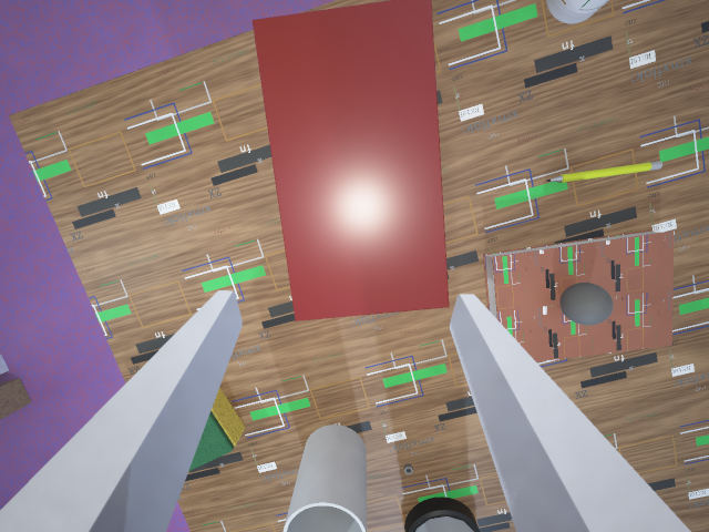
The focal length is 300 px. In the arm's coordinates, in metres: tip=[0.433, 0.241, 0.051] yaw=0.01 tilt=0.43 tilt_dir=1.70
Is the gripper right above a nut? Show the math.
Nut: pixel (408, 469)
Spot straight below the gripper: (357, 253)
Error right in the picture ~ 0.067 m
Error up in the picture ~ -0.275 m
Picture right, in the arm's axes = (cos(yaw), sin(yaw)) = (cos(0.01), sin(0.01)) = (1.000, 0.010)
Picture up, in the arm's axes = (-sin(yaw), cos(yaw)) = (-0.010, 1.000)
Move = error right * picture right + error up * picture up = 0.067 * (1.000, 0.010) + (-0.275) * (-0.010, 1.000) = (0.070, -0.274) m
New position = tip + move = (0.433, 0.241) + (0.070, -0.274) = (0.503, -0.033) m
Distance to move = sqrt(0.070**2 + (-0.274)**2) = 0.283 m
Lined up (within 0.02 m)? 0.283 >= 0.02, so no
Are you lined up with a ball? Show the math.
Ball: pixel (586, 304)
Spot straight below the gripper: (357, 253)
Error right in the picture ~ 0.204 m
Error up in the picture ~ -0.044 m
Picture right, in the arm's axes = (cos(yaw), sin(yaw)) = (cos(0.01), sin(0.01)) = (1.000, 0.010)
Picture up, in the arm's axes = (-sin(yaw), cos(yaw)) = (-0.010, 1.000)
Move = error right * picture right + error up * picture up = 0.204 * (1.000, 0.010) + (-0.044) * (-0.010, 1.000) = (0.204, -0.042) m
New position = tip + move = (0.433, 0.241) + (0.204, -0.042) = (0.637, 0.199) m
Distance to move = sqrt(0.204**2 + (-0.042)**2) = 0.208 m
Lined up (within 0.02 m)? 0.208 >= 0.02, so no
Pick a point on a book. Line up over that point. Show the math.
Book: pixel (606, 264)
Spot straight below the gripper: (357, 253)
Error right in the picture ~ 0.244 m
Error up in the picture ~ -0.012 m
Picture right, in the arm's axes = (cos(yaw), sin(yaw)) = (cos(0.01), sin(0.01)) = (1.000, 0.010)
Picture up, in the arm's axes = (-sin(yaw), cos(yaw)) = (-0.010, 1.000)
Move = error right * picture right + error up * picture up = 0.244 * (1.000, 0.010) + (-0.012) * (-0.010, 1.000) = (0.244, -0.010) m
New position = tip + move = (0.433, 0.241) + (0.244, -0.010) = (0.677, 0.231) m
Distance to move = sqrt(0.244**2 + (-0.010)**2) = 0.244 m
Lined up already (within 0.02 m)? 0.244 >= 0.02, so no
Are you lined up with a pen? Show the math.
Pen: pixel (607, 172)
Spot straight below the gripper: (357, 253)
Error right in the picture ~ 0.244 m
Error up in the picture ~ 0.077 m
Picture right, in the arm's axes = (cos(yaw), sin(yaw)) = (cos(0.01), sin(0.01)) = (1.000, 0.010)
Picture up, in the arm's axes = (-sin(yaw), cos(yaw)) = (-0.010, 1.000)
Move = error right * picture right + error up * picture up = 0.244 * (1.000, 0.010) + 0.077 * (-0.010, 1.000) = (0.243, 0.079) m
New position = tip + move = (0.433, 0.241) + (0.243, 0.079) = (0.676, 0.320) m
Distance to move = sqrt(0.243**2 + 0.079**2) = 0.256 m
Lined up (within 0.02 m)? 0.256 >= 0.02, so no
